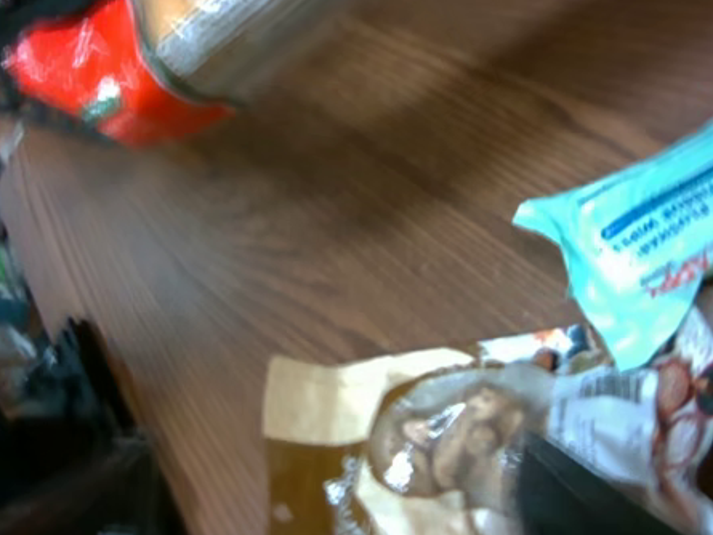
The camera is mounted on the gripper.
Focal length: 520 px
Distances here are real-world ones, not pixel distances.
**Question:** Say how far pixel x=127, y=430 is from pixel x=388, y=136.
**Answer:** ~32.3 cm.

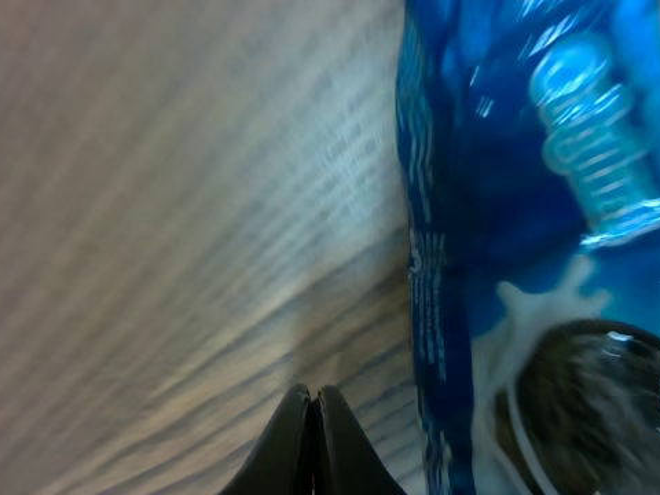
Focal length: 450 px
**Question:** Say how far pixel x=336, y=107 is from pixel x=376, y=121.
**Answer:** ~1.1 cm.

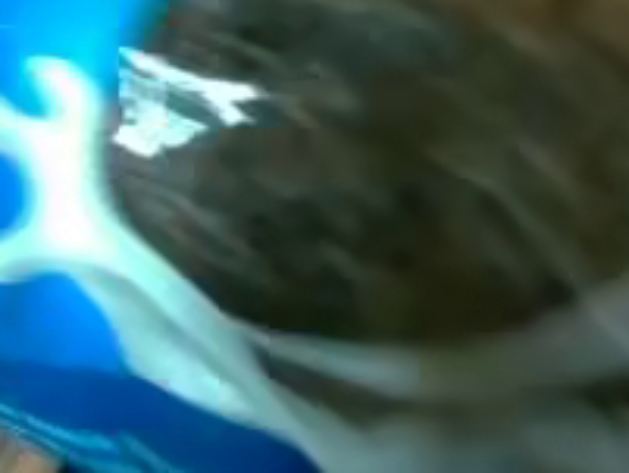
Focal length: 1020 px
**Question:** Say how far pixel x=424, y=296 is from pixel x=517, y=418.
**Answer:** ~1.1 cm.

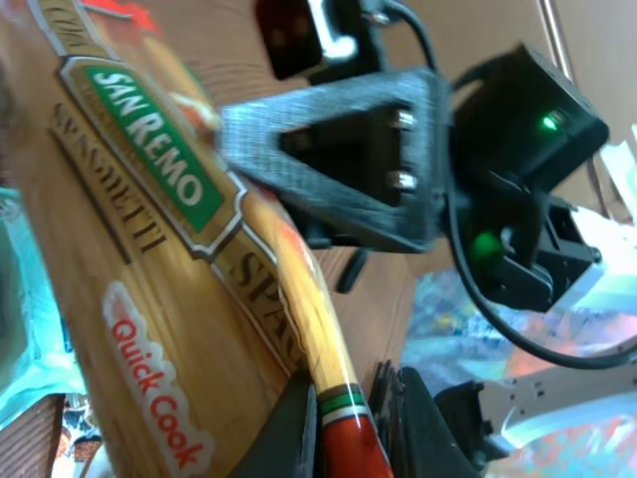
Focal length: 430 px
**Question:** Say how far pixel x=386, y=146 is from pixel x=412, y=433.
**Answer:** ~10.6 cm.

